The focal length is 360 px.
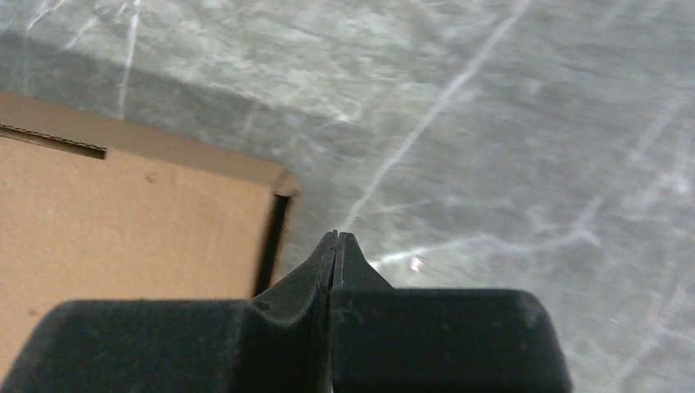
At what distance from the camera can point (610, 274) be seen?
22.9 centimetres

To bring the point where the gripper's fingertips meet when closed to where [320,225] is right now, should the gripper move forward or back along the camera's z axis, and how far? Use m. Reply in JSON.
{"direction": "forward", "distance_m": 0.055}

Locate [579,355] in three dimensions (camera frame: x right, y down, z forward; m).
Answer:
(0.154, 0.110, 0.240)

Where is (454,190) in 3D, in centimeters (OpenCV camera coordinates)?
(5.9, -0.3, 20.7)

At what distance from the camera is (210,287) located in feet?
0.629

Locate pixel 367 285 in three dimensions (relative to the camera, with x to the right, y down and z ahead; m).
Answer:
(0.003, 0.022, 0.087)

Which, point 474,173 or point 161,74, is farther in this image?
point 474,173

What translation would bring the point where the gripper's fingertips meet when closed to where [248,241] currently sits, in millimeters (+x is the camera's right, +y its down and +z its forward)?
(-50, 6, 39)

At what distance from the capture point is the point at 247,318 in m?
0.035

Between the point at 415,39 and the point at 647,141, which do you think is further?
the point at 647,141

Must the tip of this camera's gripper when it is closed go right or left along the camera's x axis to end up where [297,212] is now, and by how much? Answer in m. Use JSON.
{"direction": "left", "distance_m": 0.026}

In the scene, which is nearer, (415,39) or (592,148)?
(415,39)

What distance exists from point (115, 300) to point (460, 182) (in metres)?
0.193

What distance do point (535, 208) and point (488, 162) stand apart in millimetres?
43

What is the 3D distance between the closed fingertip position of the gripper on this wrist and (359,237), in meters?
0.059

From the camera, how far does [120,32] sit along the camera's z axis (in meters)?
0.174

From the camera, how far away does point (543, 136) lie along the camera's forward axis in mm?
205

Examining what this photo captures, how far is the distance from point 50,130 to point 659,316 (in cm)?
37.3

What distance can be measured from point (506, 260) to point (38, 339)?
0.743 feet

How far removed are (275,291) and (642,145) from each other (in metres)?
0.238

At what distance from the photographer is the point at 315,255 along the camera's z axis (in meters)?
0.111

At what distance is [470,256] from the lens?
0.217 meters

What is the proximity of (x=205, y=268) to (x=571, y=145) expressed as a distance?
0.219 metres

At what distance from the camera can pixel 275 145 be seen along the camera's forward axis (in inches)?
7.58

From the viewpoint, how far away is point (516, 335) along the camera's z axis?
3.1 centimetres
